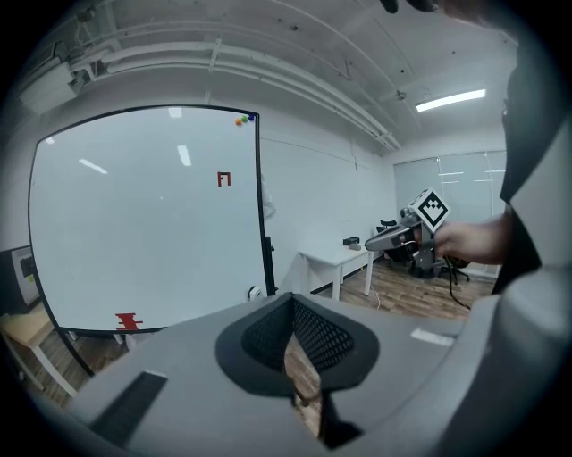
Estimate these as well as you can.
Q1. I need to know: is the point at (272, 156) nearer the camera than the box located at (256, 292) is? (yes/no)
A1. no

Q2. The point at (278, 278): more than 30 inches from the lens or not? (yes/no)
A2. yes

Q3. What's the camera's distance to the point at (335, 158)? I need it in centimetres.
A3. 206 centimetres

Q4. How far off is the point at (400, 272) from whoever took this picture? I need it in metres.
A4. 2.21 metres

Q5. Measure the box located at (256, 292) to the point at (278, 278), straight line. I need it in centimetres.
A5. 118 centimetres

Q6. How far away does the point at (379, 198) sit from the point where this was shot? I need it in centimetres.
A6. 285 centimetres

